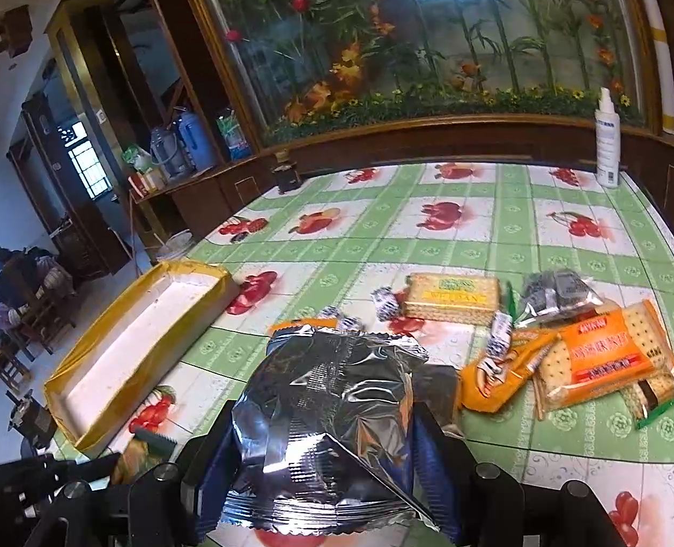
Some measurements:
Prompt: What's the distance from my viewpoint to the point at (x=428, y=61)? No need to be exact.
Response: 1.1 metres.

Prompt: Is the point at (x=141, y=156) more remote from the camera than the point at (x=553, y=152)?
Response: Yes.

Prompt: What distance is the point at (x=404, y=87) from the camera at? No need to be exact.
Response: 1.2 metres.

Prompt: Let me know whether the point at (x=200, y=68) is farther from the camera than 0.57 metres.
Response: Yes.

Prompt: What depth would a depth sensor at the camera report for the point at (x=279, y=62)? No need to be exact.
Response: 1.3 metres.

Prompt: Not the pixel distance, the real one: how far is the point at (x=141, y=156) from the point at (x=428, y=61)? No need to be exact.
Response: 1.8 metres.

